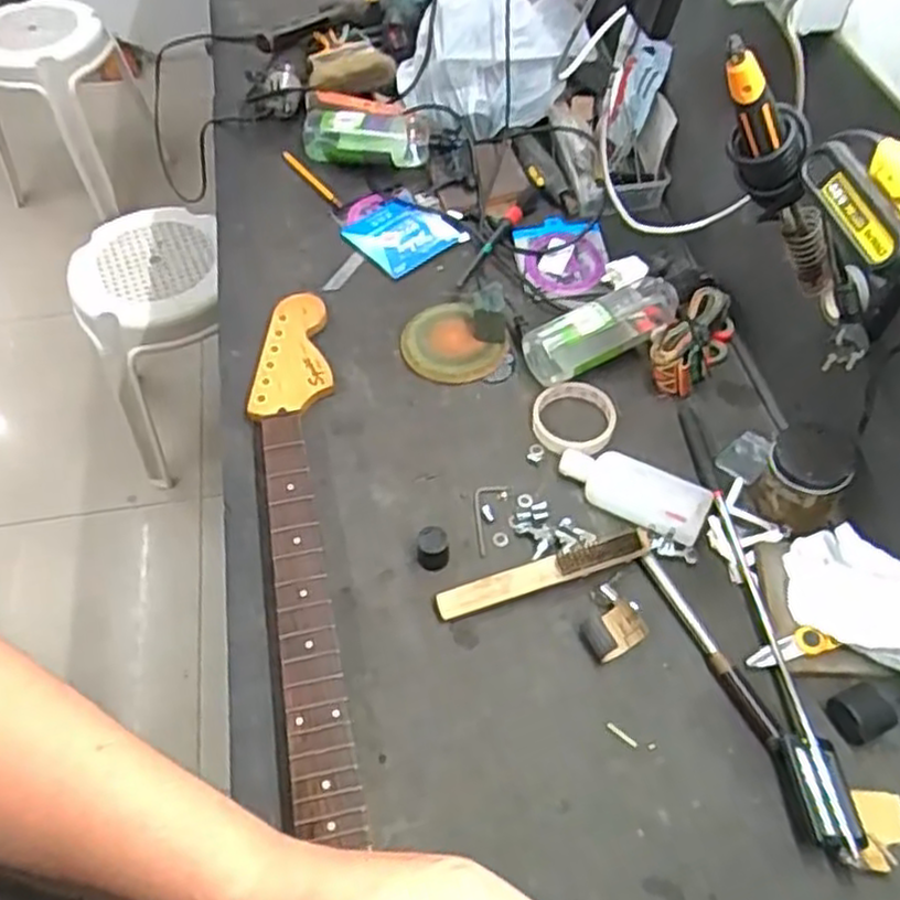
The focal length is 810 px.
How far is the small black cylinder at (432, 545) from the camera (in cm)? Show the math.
Edge pixels: (432, 525), (432, 571)
Actual span ≈ 4.2 cm
Span in pixels = 571 - 525 = 46 px
Depth = focal length × actual span / span in pixels = 810 × 4.2 / 46 = 74.0 cm
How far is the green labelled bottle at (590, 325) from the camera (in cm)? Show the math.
Edge pixels: (526, 366), (676, 291)
Actual span ≈ 18.3 cm
Span in pixels = √((676 - 526)² + (366 - 291)²) = 168 px
Depth = focal length × actual span / span in pixels = 810 × 18.3 / 168 = 88.2 cm
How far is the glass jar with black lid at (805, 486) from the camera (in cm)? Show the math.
Edge pixels: (843, 432), (792, 534)
Actual span ≈ 10.6 cm
Span in pixels = √((843 - 792)² + (534 - 432)²) = 114 px
Depth = focal length × actual span / span in pixels = 810 × 10.6 / 114 = 75.3 cm
